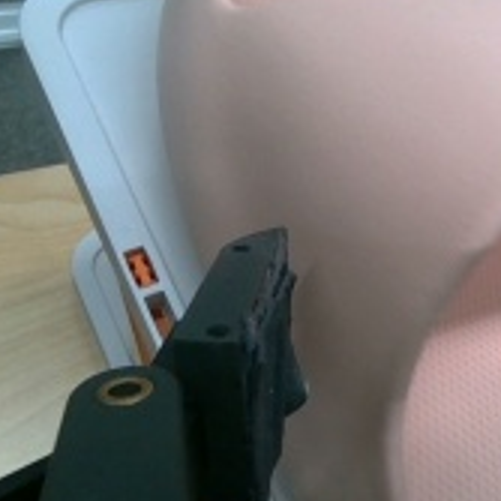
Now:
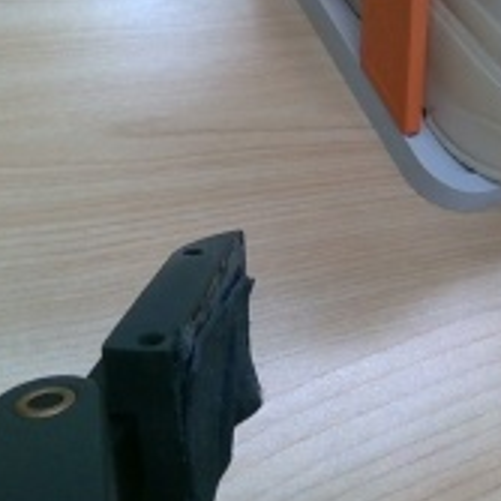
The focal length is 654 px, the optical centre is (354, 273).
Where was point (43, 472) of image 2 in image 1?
on the gripper
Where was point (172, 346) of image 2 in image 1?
on the gripper
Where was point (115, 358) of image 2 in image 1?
on the gripper
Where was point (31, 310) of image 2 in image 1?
out of view
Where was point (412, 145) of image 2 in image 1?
out of view
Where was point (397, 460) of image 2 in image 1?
out of view
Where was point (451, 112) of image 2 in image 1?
out of view
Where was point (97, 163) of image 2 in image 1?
out of view
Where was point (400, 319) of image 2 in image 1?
out of view
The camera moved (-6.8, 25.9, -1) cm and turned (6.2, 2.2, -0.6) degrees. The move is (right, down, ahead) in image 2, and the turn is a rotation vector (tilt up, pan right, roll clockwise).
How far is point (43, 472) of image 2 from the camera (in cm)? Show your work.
Match in image 1: it moves with the camera, so can't triangulate
Depth: about 5.9 cm
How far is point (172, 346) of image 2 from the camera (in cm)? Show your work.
Match in image 1: it moves with the camera, so can't triangulate
Depth: about 7.1 cm
